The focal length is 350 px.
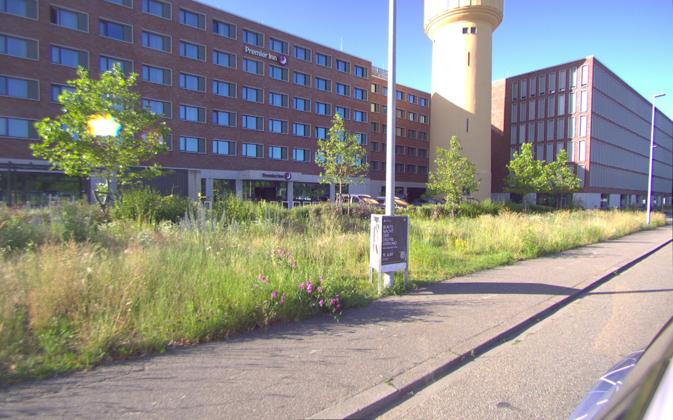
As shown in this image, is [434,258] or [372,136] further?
[372,136]

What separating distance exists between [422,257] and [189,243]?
16.4 feet

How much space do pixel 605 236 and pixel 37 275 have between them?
18644 mm

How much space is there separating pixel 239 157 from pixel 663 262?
34846 mm

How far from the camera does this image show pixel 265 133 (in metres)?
39.8

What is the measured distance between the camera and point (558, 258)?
30.1ft

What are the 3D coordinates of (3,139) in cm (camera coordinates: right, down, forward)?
(-2487, -484, 2635)

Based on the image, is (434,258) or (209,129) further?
(209,129)

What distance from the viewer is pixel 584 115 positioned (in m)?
49.0

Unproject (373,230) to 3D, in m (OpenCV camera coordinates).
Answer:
(0.73, 0.42, 6.17)

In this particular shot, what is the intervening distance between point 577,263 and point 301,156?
36.3 m

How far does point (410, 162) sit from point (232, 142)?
113 ft

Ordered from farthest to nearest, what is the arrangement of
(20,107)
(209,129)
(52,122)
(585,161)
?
(585,161), (209,129), (20,107), (52,122)

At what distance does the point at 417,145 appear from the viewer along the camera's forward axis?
62519mm

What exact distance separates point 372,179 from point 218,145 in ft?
87.3

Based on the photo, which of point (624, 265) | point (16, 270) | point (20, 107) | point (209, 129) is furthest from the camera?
point (209, 129)

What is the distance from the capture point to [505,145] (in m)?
57.6

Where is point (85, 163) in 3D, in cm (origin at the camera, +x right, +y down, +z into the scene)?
(-716, -118, 1010)

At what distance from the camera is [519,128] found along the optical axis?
55.8 meters

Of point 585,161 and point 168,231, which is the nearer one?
point 168,231

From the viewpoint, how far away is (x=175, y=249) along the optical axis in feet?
20.4

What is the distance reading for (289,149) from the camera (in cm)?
4164

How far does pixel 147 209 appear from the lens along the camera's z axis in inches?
404
